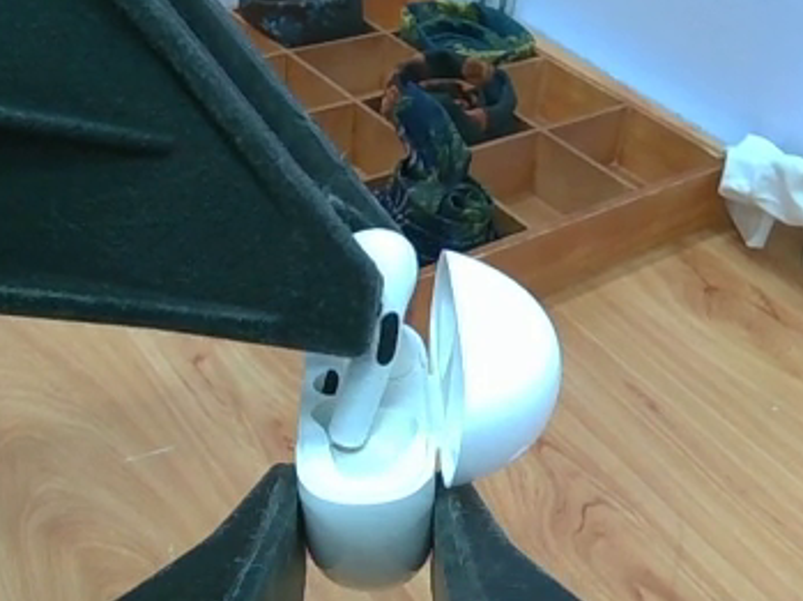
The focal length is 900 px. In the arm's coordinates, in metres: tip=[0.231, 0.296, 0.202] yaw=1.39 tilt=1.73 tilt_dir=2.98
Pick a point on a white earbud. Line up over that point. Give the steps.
White earbud: pixel (362, 385)
Going straight down, the gripper lands at: (370, 491)
Gap right in the picture ~ -0.003 m
Gap up in the picture ~ -0.004 m
Picture right, in the arm's axes = (cos(yaw), sin(yaw)) = (cos(1.39), sin(1.39)) = (0.180, 0.984)
Picture up, in the arm's axes = (-sin(yaw), cos(yaw)) = (-0.984, 0.180)
Move = gap right * picture right + gap up * picture up = -0.003 * (0.180, 0.984) + (-0.004) * (-0.984, 0.180) = (0.003, -0.004) m
Target = tip + move = (0.231, 0.296) + (0.003, -0.004) = (0.234, 0.292) m
Distance to move = sqrt(0.003**2 + (-0.004)**2) = 0.005 m
Lined up to begin with (within 0.02 m)? 0.005 < 0.02, so yes
